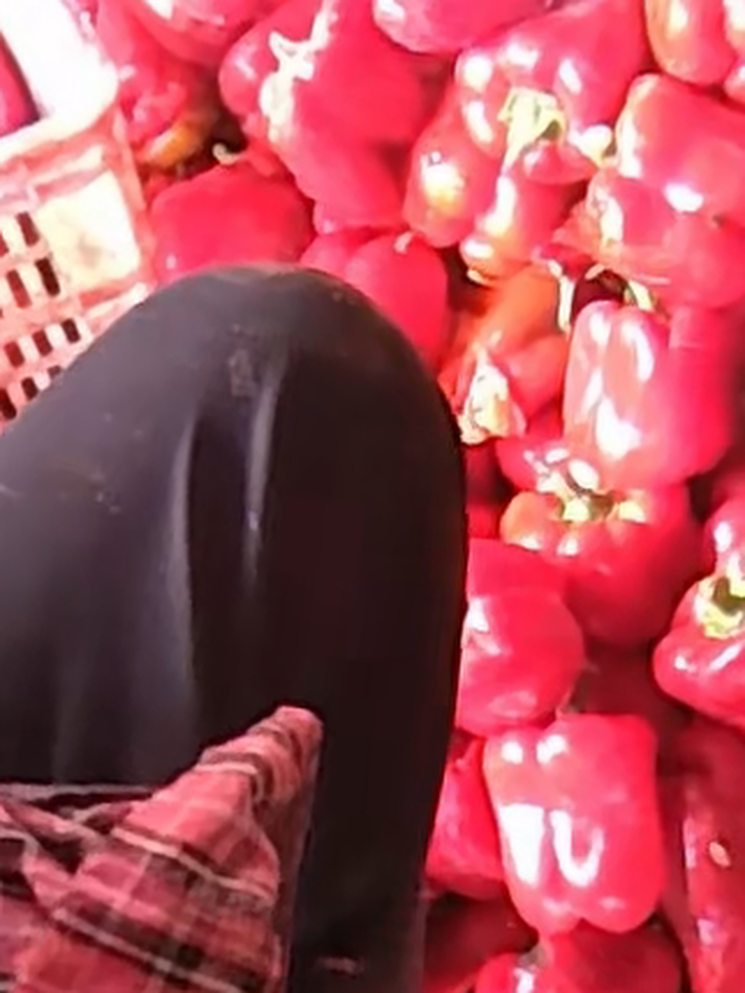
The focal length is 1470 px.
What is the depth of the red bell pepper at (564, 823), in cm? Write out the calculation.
Edges: (573, 713), (572, 931)
Actual size: about 10.0 cm
Apparent size = sqrt((573 - 572)^2 + (931 - 713)^2) = 218 px
Distance from the camera = focal length * actual size / apparent size = 1470 * 10.0 / 218 = 67.4 cm
